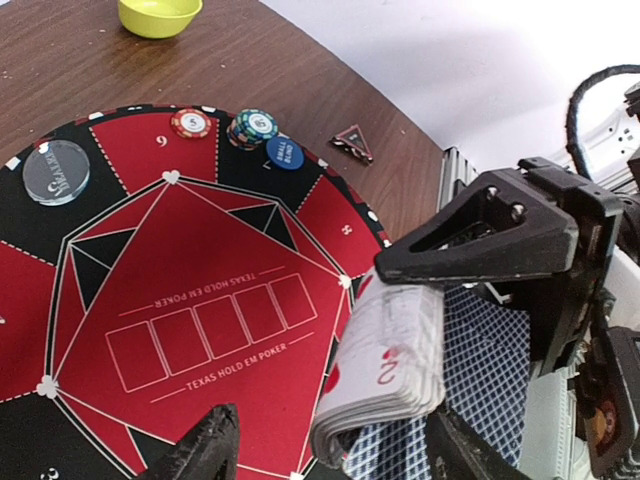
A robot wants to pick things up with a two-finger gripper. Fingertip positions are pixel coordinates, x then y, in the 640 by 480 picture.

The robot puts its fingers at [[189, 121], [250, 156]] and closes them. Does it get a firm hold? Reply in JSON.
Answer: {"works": false, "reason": "finger_hits_object"}

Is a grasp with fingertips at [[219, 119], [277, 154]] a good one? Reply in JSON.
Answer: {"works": true}

